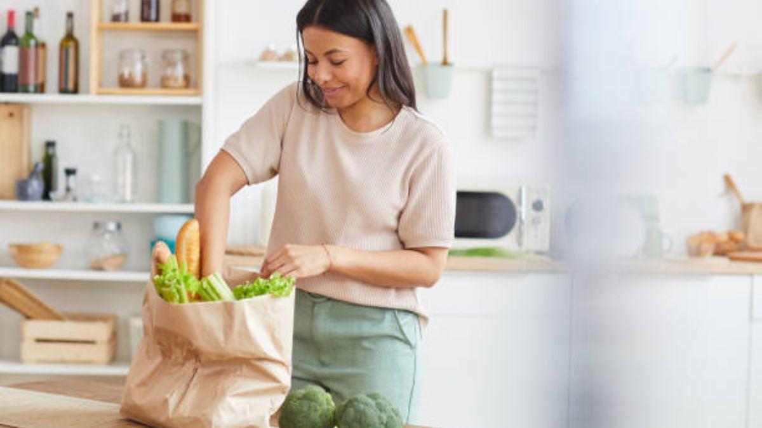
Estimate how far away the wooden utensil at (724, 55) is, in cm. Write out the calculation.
Edge pixels: (736, 42), (712, 71)
Actual size ≈ 14.9 cm
Size in the image = sqrt((736 - 712)^2 + (71 - 42)^2) = 38 px
Focal length ≈ 960 px
Depth = focal length * actual size / size in the image = 960 * 14.9 / 38 = 376.4 cm
